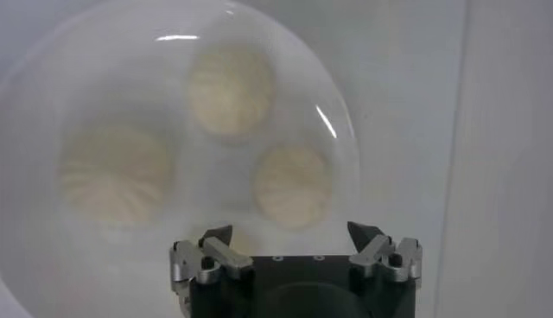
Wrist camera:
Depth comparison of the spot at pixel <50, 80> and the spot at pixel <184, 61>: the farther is the spot at pixel <184, 61>.
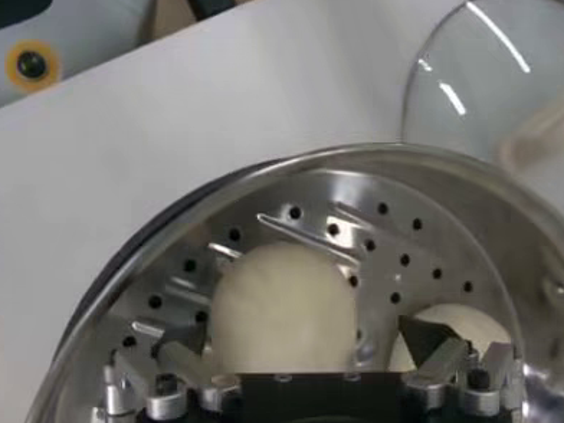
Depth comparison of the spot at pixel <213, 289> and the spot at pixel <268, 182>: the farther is the spot at pixel <213, 289>.
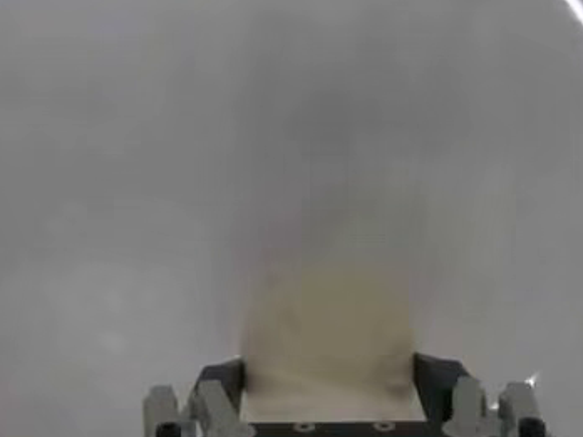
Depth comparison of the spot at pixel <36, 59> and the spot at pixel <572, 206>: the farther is the spot at pixel <572, 206>.
